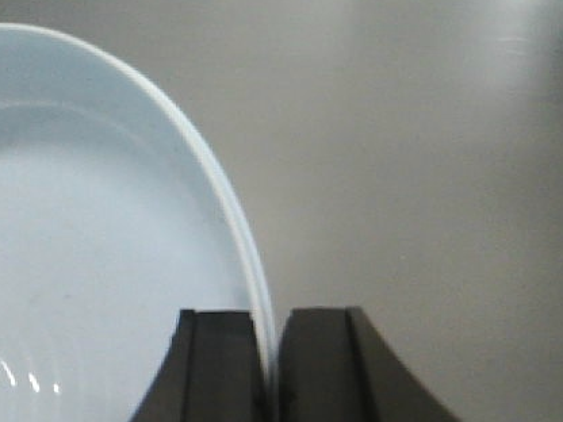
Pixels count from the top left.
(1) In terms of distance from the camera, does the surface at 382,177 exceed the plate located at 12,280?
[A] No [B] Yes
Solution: B
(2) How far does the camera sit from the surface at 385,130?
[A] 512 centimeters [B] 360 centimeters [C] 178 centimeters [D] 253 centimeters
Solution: C
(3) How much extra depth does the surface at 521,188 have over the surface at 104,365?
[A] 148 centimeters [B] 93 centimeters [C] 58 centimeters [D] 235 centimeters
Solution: A
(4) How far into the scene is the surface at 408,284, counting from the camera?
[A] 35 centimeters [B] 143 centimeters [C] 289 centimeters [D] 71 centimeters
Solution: B
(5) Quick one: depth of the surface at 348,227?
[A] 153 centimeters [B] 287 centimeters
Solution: A
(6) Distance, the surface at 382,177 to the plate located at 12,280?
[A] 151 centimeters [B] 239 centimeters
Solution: A
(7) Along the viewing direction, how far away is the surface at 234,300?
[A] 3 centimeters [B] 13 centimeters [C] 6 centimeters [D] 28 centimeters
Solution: B
